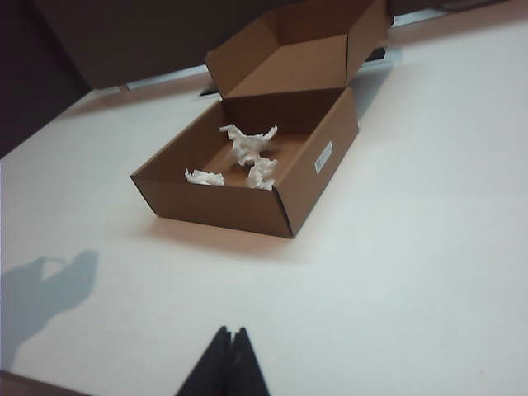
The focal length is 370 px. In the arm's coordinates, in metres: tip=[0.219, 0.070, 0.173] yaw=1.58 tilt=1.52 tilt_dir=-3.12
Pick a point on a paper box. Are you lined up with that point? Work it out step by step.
Paper box: at (214, 203)
Where the gripper would land if lowered vertically: below the picture
Gap right in the picture ≈ -0.090 m
Gap up in the picture ≈ 0.252 m
Picture right, in the arm's axes = (cos(yaw), sin(yaw)) = (cos(1.58), sin(1.58)) = (-0.009, 1.000)
Picture up, in the arm's axes = (-sin(yaw), cos(yaw)) = (-1.000, -0.009)
Move = gap right × picture right + gap up × picture up = -0.090 × (-0.009, 1.000) + 0.252 × (-1.000, -0.009) = (-0.251, -0.092) m
Goal = tip + move = (0.219, 0.070) + (-0.251, -0.092) = (-0.032, -0.022) m
Distance to move = √((-0.251)² + (-0.092)²) = 0.267 m
Lined up (within 0.02 m)? 0.267 ≥ 0.02, so no
